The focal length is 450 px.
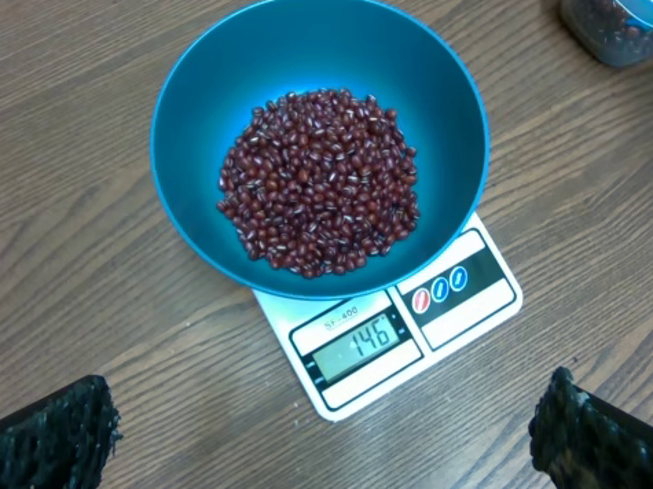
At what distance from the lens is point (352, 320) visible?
28.0cm

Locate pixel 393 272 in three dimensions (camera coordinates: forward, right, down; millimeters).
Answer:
(242, 37, 15)

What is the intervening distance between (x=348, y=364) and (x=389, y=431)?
2.03 inches

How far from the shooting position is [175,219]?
8.17 inches

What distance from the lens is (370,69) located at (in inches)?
10.91

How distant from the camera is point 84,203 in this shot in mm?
317

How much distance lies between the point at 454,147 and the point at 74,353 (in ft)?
0.89

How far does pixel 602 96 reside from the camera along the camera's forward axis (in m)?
0.35

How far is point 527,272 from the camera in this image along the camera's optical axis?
0.31 m

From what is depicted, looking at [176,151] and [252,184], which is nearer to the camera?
[176,151]

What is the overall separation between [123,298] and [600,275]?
0.33 m

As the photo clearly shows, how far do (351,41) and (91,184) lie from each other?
207 millimetres

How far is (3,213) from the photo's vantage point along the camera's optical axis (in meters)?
0.32

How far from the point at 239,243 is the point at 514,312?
7.10 inches

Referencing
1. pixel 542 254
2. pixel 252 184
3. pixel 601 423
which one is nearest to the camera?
pixel 601 423

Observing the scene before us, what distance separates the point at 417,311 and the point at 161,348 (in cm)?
16.7

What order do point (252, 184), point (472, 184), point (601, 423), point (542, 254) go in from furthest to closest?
1. point (542, 254)
2. point (252, 184)
3. point (472, 184)
4. point (601, 423)

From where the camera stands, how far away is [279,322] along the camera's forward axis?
278 mm

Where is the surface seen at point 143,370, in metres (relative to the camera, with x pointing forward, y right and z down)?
(0.288, -0.118, 0.081)

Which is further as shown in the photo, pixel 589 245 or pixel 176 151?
pixel 589 245

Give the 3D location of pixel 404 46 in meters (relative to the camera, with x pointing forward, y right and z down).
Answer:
(0.252, 0.044, -0.113)

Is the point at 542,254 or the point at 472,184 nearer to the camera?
the point at 472,184

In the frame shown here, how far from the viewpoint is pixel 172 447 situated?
0.28 metres
